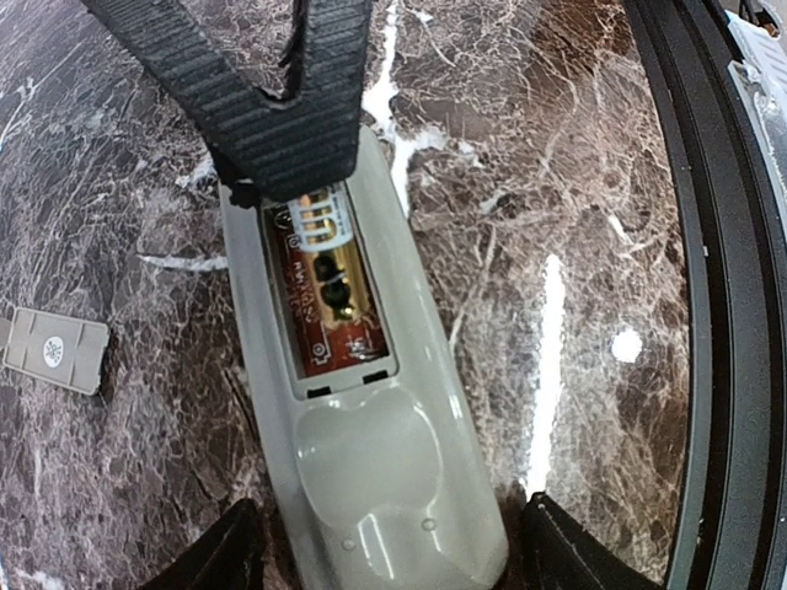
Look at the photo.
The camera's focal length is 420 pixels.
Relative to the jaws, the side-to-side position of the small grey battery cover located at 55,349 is 5 in left.
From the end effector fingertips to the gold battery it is 3 in.
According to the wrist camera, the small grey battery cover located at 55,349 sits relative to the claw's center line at 1 in up.
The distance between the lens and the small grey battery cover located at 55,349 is 5 in.
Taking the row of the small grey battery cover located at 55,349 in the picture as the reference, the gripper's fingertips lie below it.
